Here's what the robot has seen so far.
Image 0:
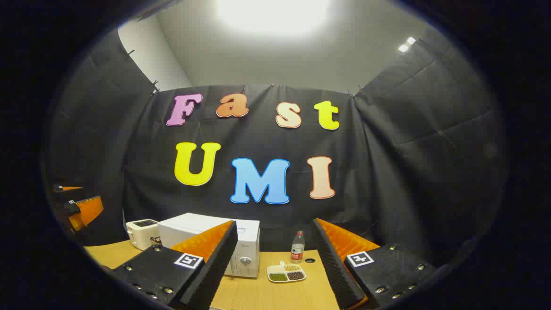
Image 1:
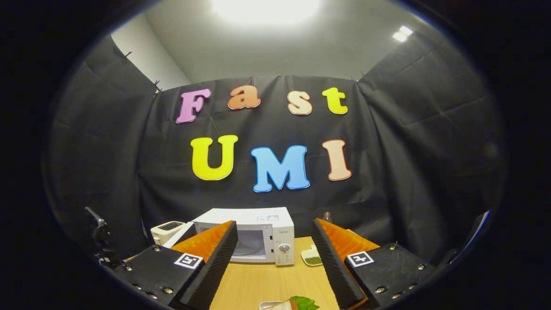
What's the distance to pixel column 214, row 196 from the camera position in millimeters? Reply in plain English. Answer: I'd estimate 802 millimetres.
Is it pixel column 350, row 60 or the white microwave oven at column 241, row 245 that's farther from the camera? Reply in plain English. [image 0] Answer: I think pixel column 350, row 60.
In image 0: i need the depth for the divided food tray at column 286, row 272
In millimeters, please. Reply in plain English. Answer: About 444 millimetres from the camera.
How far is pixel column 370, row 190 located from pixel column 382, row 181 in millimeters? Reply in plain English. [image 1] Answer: Around 106 millimetres, point to point.
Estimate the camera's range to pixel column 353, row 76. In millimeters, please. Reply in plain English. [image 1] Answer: About 1099 millimetres from the camera.
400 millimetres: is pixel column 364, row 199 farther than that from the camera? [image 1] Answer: Yep.
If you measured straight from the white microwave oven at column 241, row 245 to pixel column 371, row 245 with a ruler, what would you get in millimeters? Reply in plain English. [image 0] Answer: Straight line: 459 millimetres.
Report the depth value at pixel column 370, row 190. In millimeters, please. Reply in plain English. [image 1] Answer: It's roughly 827 millimetres from the lens.
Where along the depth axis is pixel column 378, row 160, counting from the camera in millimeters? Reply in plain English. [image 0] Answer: 784 millimetres.
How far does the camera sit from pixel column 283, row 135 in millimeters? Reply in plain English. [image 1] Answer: It's 914 millimetres away.
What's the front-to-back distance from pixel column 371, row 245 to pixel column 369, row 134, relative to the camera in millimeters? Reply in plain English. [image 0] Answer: Around 801 millimetres deeper.
